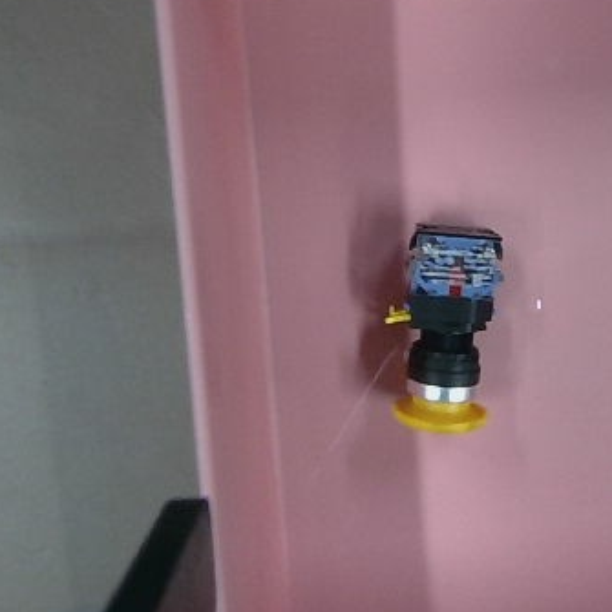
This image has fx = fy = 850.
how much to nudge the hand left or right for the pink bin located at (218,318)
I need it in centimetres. Roughly 7.1 centimetres left.
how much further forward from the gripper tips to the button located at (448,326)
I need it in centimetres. About 16.3 centimetres, forward only.
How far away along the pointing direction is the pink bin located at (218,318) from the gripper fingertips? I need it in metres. The pink bin located at (218,318) is 0.113 metres ahead.
